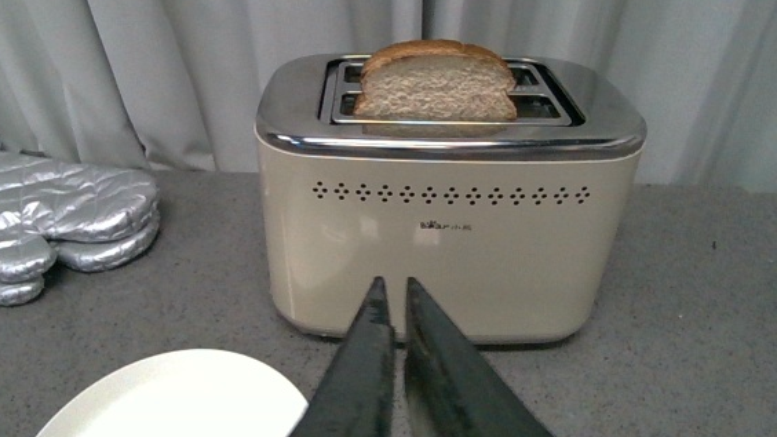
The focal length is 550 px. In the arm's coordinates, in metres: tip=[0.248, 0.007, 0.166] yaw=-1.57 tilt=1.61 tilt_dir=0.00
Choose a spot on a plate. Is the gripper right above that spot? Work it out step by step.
Plate: at (188, 419)
Spot straight below the gripper: below the picture
Offset right in the picture ≈ -0.114 m
Offset up in the picture ≈ 0.164 m
Picture right, in the arm's axes = (cos(yaw), sin(yaw)) = (cos(-1.57), sin(-1.57)) = (0.001, -1.000)
Picture up, in the arm's axes = (-sin(yaw), cos(yaw)) = (1.000, 0.001)
Move = offset right * picture right + offset up * picture up = -0.114 * (0.001, -1.000) + 0.164 * (1.000, 0.001) = (0.164, 0.114) m
Goal = tip + move = (0.248, 0.007) + (0.164, 0.114) = (0.412, 0.121) m
Length of the move = sqrt(0.164^2 + 0.114^2) = 0.200 m
Lined up (within 0.02 m)? 0.200 >= 0.02, so no
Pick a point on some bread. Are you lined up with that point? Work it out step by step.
Bread: at (420, 79)
Spot straight below the gripper: below the picture
Offset right in the picture ≈ 0.042 m
Offset up in the picture ≈ 0.248 m
Picture right, in the arm's axes = (cos(yaw), sin(yaw)) = (cos(-1.57), sin(-1.57)) = (0.001, -1.000)
Picture up, in the arm's axes = (-sin(yaw), cos(yaw)) = (1.000, 0.001)
Move = offset right * picture right + offset up * picture up = 0.042 * (0.001, -1.000) + 0.248 * (1.000, 0.001) = (0.248, -0.042) m
Goal = tip + move = (0.248, 0.007) + (0.248, -0.042) = (0.496, -0.035) m
Length of the move = sqrt(0.248^2 + (-0.042)^2) = 0.252 m
Lined up (within 0.02 m)? 0.252 >= 0.02, so no
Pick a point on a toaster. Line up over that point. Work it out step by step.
Toaster: at (499, 212)
Spot straight below the gripper: below the picture
Offset right in the picture ≈ 0.089 m
Offset up in the picture ≈ 0.211 m
Picture right, in the arm's axes = (cos(yaw), sin(yaw)) = (cos(-1.57), sin(-1.57)) = (0.001, -1.000)
Picture up, in the arm's axes = (-sin(yaw), cos(yaw)) = (1.000, 0.001)
Move = offset right * picture right + offset up * picture up = 0.089 * (0.001, -1.000) + 0.211 * (1.000, 0.001) = (0.211, -0.089) m
Goal = tip + move = (0.248, 0.007) + (0.211, -0.089) = (0.459, -0.082) m
Length of the move = sqrt(0.211^2 + (-0.089)^2) = 0.229 m
Lined up to begin with (within 0.02 m)? 0.229 >= 0.02, so no
